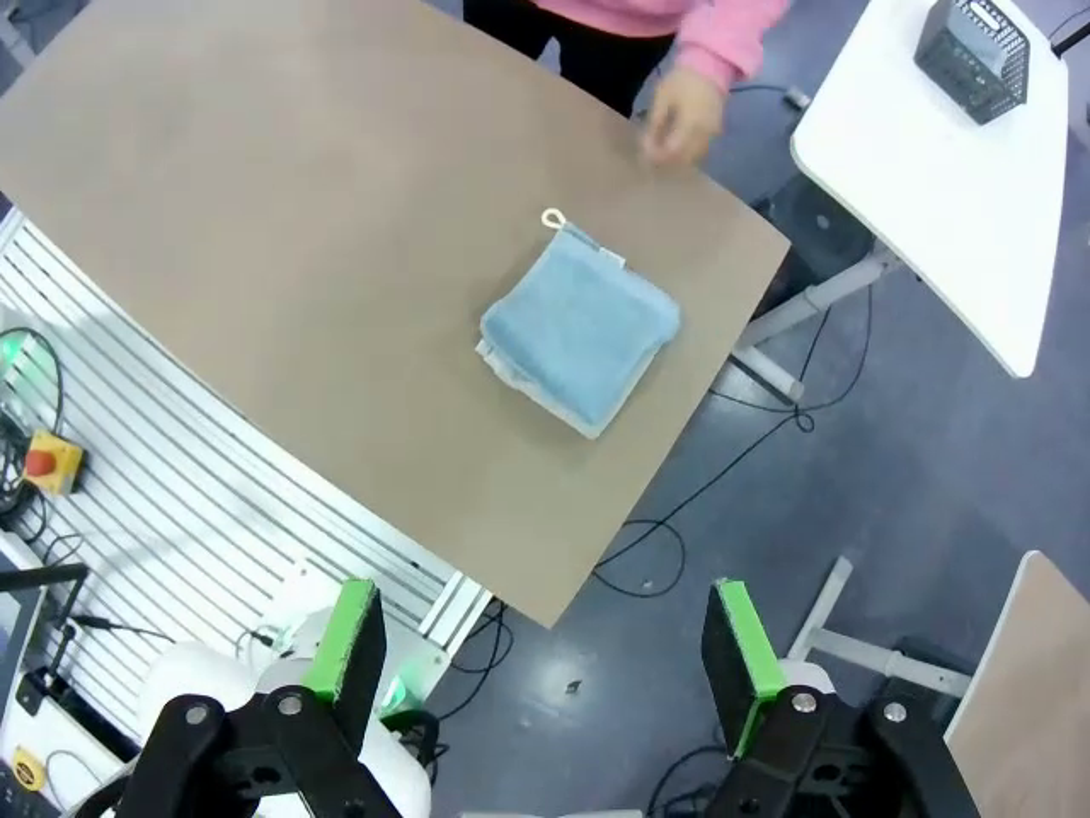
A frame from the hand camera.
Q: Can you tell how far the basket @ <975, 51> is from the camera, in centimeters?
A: 79 cm.
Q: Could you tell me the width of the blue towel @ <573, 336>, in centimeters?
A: 17 cm.
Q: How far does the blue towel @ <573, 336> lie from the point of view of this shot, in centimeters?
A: 67 cm.
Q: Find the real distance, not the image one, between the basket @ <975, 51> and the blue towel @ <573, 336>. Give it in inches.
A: 38 in.
